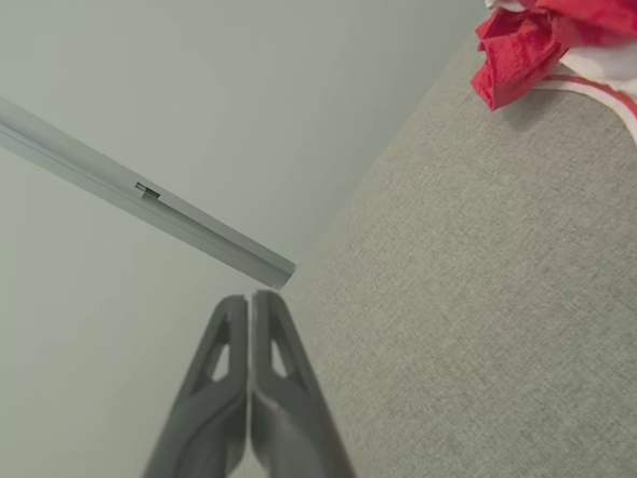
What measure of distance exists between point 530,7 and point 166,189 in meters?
0.543

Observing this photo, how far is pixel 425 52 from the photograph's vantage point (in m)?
0.721

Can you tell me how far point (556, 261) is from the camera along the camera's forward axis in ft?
0.742

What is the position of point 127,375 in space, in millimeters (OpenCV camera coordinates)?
(-313, 224, 830)

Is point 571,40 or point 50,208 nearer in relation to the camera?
point 571,40

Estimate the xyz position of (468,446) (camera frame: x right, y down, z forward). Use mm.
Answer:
(56, 79, 210)

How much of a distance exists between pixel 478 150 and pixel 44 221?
0.621m

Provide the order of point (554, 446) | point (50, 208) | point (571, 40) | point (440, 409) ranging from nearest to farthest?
1. point (554, 446)
2. point (440, 409)
3. point (571, 40)
4. point (50, 208)

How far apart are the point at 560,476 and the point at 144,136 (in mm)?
636

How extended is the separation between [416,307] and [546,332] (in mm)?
80

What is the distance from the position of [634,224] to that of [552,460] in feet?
0.291

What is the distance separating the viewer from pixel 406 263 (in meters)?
0.317

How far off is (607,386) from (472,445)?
53 millimetres

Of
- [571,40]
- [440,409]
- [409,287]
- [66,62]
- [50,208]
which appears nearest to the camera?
[440,409]

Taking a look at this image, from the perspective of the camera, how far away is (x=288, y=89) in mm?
704

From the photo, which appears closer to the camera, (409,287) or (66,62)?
(409,287)

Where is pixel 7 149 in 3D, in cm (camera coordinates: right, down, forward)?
(-41.9, -12.2, 67.0)

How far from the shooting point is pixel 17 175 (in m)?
0.685

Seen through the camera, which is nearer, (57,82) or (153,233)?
(57,82)

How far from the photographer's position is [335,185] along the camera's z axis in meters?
0.768

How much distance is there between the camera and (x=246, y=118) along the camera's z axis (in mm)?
708

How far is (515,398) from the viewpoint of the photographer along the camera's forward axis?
205 mm

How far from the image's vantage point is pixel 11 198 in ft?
2.276
